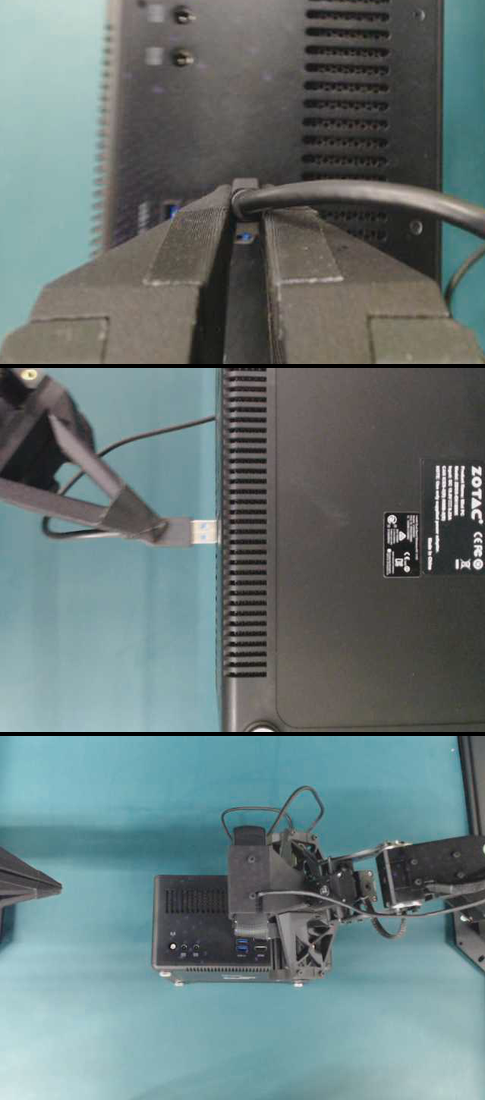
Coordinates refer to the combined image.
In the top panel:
### Could you estimate how far point (327, 345) is from the camera? Answer in cm.
7.7 centimetres.

### 9 centimetres: is point (375, 219) farther than that from the camera? True or false?
True.

### does point (3, 165) sit closer to the lens than point (340, 77) does
True or false?
False.

### What distance separates point (264, 341) from the camera? Answer in cm.
19.5 centimetres.

